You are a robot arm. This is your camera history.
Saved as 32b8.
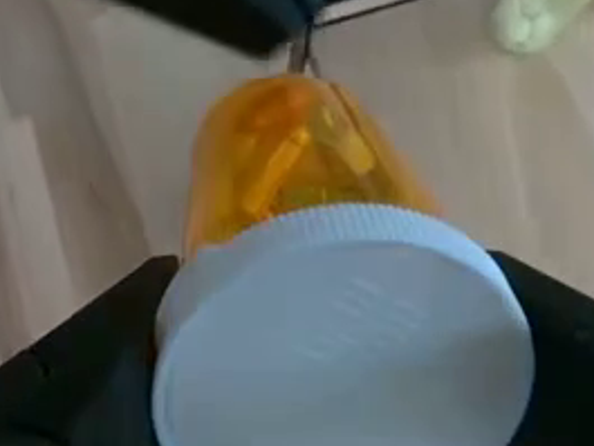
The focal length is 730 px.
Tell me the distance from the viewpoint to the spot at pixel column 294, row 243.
7.8 cm
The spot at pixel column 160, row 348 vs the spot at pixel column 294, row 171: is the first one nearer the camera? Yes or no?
yes
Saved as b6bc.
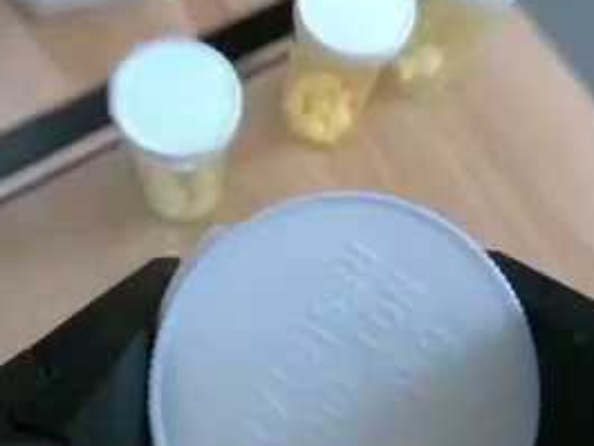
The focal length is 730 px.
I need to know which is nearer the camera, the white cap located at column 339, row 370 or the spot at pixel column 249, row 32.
the white cap located at column 339, row 370
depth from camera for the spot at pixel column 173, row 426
8.0 cm
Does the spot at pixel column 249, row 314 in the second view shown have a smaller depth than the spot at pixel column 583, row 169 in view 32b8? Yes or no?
yes
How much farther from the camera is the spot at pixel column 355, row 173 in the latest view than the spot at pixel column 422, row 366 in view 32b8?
12.5 cm
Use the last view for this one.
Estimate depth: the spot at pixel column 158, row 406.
8.0 cm
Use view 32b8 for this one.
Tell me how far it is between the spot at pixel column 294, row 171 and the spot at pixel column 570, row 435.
5.1 cm
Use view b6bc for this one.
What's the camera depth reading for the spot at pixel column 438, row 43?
19.0 cm
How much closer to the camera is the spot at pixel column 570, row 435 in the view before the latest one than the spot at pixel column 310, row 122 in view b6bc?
12.6 cm
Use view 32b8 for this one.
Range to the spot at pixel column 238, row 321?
7.9 cm
